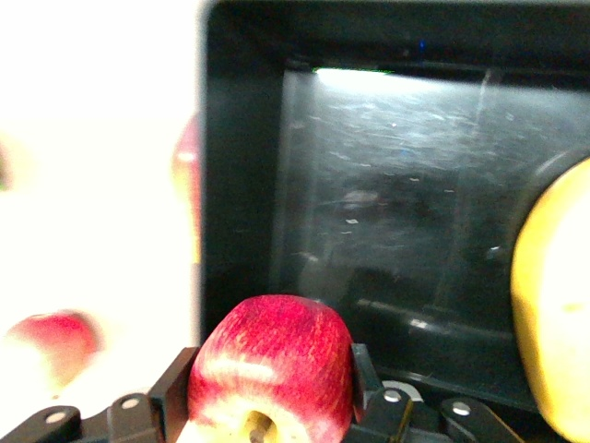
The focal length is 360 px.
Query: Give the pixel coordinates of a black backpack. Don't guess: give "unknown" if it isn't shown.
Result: unknown
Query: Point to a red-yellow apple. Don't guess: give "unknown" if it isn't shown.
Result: 272,365
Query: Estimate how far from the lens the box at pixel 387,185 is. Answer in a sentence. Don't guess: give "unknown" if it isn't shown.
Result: It's roughly 23.9 centimeters from the lens.
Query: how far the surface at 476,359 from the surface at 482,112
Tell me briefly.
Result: About 17.0 centimeters apart.
